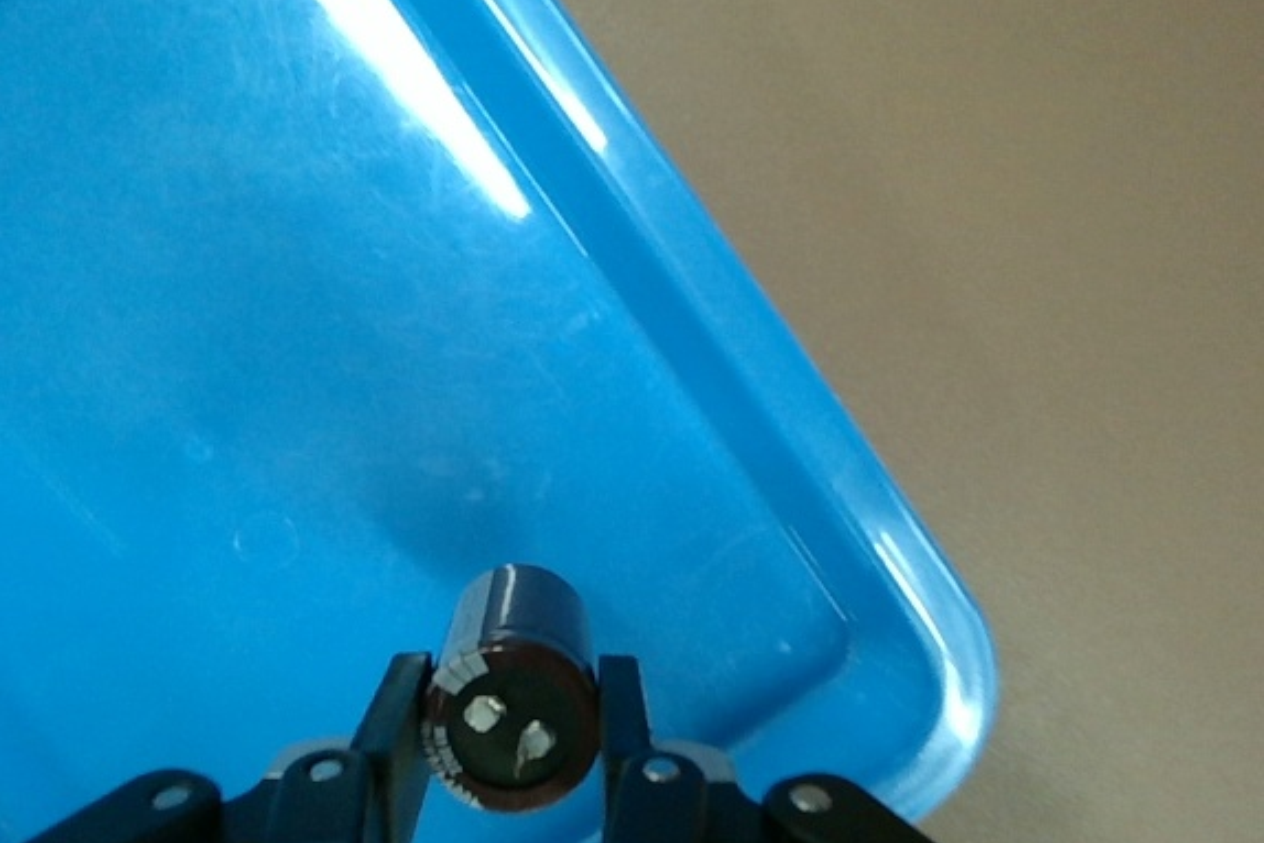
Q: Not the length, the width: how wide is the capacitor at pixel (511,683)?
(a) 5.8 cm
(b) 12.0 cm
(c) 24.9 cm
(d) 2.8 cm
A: (d)
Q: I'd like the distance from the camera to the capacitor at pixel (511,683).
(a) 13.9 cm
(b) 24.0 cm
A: (a)
